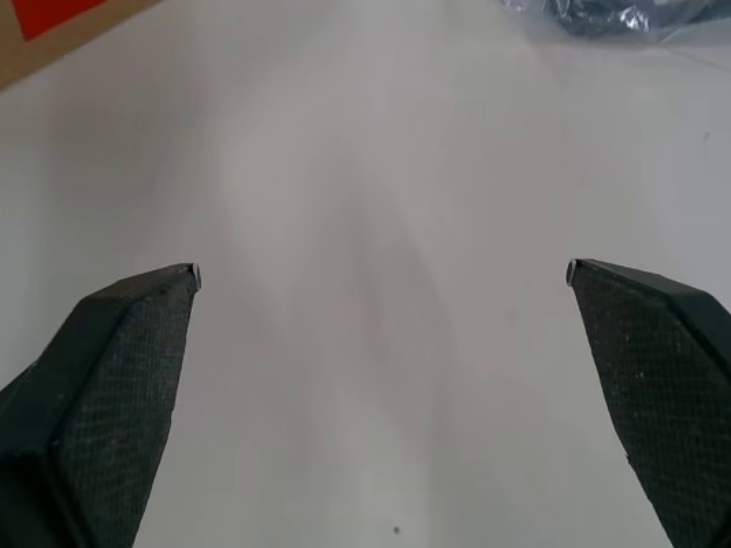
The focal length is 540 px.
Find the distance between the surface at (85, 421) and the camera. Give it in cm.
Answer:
6.2 cm or so.
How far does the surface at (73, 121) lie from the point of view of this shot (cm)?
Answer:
20.0 cm.
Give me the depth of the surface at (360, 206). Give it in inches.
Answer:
I'd estimate 7.2 in.
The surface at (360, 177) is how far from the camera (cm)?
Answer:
I'd estimate 19.2 cm.
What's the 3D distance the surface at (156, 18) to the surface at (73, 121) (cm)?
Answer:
Straight line: 7.8 cm.
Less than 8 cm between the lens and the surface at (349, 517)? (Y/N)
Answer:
N
